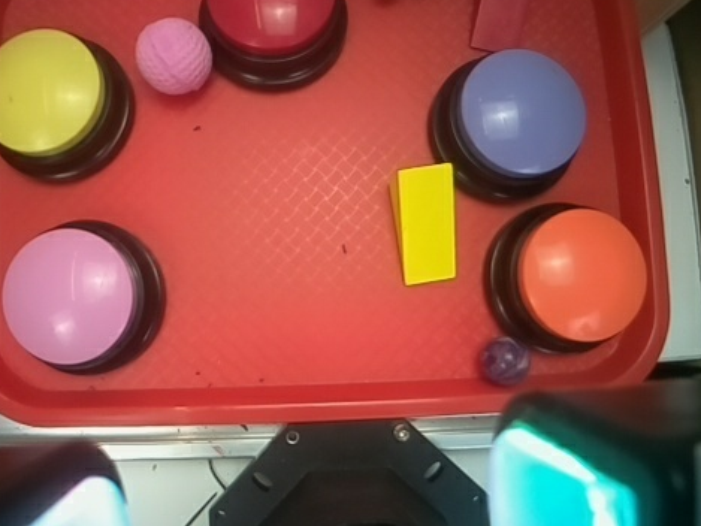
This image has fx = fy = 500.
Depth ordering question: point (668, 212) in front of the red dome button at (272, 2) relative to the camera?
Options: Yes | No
No
